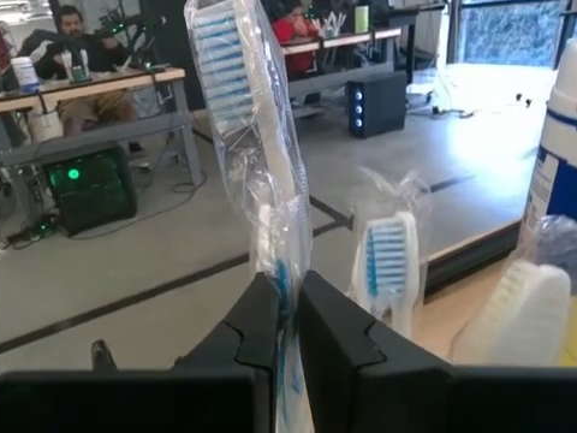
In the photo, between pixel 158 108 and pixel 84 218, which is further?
pixel 158 108

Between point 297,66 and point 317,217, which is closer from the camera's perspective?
point 317,217

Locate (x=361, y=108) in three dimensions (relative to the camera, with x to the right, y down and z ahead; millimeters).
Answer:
(653, -985, 3643)

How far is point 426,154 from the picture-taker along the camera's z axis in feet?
10.75

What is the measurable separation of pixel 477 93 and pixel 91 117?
3916mm

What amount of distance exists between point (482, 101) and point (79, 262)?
405.3 centimetres

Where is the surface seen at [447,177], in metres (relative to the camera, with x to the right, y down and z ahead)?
(1.103, -0.272, 2.826)

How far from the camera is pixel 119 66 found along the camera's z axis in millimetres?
3062

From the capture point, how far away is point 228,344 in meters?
0.06

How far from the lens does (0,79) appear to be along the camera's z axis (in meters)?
2.57

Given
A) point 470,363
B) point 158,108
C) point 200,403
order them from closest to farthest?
1. point 200,403
2. point 470,363
3. point 158,108

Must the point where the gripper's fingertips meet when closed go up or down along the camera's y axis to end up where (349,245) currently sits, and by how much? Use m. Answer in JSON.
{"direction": "down", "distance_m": 0.140}

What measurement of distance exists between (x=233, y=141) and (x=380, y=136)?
3.86 meters

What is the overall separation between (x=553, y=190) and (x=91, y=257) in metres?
2.47

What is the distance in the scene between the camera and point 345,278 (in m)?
1.90

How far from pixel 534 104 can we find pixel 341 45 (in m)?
2.02

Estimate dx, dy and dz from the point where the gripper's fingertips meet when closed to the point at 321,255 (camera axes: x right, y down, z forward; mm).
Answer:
(168, 187, 1974)

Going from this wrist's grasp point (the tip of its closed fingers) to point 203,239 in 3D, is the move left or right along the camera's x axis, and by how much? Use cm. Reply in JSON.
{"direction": "left", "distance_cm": 52.3}

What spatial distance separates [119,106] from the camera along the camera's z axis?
2905mm

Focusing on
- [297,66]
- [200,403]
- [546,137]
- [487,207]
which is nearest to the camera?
[200,403]

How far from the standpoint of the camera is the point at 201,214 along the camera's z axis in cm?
266.0

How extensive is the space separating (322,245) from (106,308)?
116.5cm

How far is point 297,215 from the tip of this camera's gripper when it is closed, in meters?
0.03

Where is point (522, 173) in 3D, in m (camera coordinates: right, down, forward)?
(1.577, -0.289, 2.779)

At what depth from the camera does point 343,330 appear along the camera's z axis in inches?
2.83

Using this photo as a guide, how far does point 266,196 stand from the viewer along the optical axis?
94 mm

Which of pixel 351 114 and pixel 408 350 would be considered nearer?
pixel 408 350
